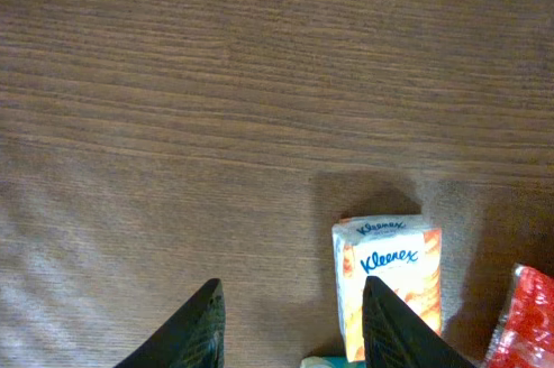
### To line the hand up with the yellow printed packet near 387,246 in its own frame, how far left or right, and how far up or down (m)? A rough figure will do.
0.04 meters right / 0.04 meters down

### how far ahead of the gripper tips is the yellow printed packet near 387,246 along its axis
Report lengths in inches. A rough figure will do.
roughly 3 inches

